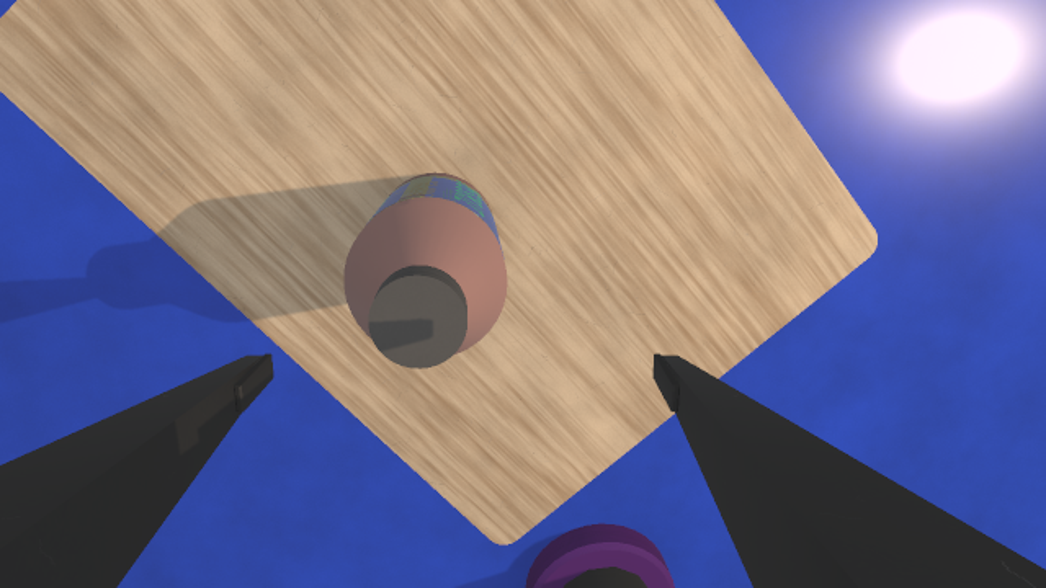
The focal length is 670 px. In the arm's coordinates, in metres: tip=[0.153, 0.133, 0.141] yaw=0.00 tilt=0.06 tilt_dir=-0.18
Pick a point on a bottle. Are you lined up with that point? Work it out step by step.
Bottle: at (427, 257)
Where the gripper would land: (464, 283)
Offset right in the image ≈ -0.012 m
Offset up in the image ≈ 0.009 m
Image right, in the arm's axes = (cos(yaw), sin(yaw)) = (cos(0.00), sin(0.00)) = (1.000, 0.000)
Image up, in the arm's axes = (-sin(yaw), cos(yaw)) = (0.000, 1.000)
Move = offset right · image right + offset up · image up = -0.012 · (1.000, 0.000) + 0.009 · (0.000, 1.000) = (-0.012, 0.009) m
New position = tip + move = (0.153, 0.133) + (-0.012, 0.009) = (0.141, 0.142) m
Distance to move = √((-0.012)² + 0.009²) = 0.015 m
Lined up (within 0.02 m)? 0.015 < 0.02, so yes
